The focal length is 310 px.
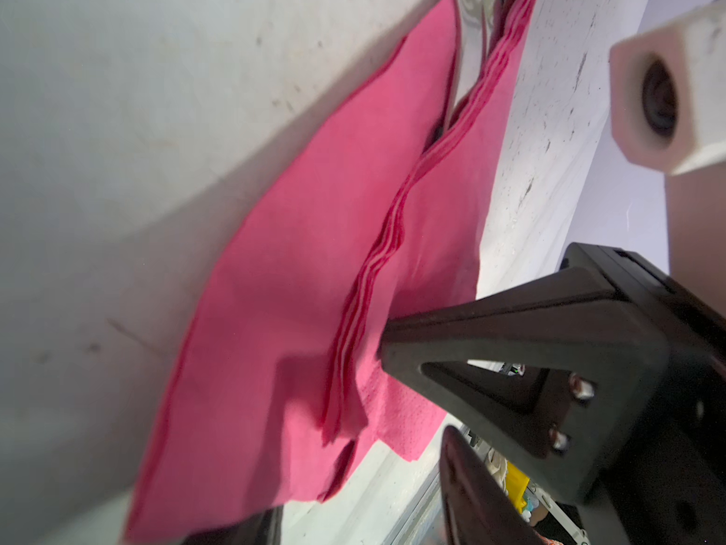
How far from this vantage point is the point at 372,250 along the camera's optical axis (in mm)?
97

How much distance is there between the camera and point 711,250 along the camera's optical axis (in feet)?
0.29

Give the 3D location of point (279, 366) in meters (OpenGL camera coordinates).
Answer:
(-0.022, -0.023, -0.083)

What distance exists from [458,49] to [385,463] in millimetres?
189

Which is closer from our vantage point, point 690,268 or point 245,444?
point 245,444

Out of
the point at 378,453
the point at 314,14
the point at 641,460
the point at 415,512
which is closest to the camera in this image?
the point at 314,14

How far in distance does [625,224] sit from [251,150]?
2.372 ft

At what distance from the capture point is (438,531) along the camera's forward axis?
431 mm

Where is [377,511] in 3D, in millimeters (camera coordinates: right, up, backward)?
(10, -141, -204)

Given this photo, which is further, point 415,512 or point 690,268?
point 415,512

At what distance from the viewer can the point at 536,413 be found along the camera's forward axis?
0.391 feet

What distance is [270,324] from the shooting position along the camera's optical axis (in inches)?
3.00

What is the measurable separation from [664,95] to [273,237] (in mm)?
98

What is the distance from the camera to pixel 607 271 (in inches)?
4.50

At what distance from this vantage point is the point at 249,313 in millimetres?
70

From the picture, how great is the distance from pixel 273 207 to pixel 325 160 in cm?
1.5

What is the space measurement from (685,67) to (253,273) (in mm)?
97

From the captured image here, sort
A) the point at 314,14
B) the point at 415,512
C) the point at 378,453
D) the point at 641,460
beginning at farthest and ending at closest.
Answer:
the point at 415,512
the point at 378,453
the point at 641,460
the point at 314,14

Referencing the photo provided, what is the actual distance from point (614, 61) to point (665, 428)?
0.312 feet

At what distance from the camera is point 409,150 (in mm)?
91

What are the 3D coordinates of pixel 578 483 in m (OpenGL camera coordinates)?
(0.071, -0.065, -0.104)

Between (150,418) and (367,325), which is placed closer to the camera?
(150,418)

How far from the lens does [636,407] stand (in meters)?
0.09
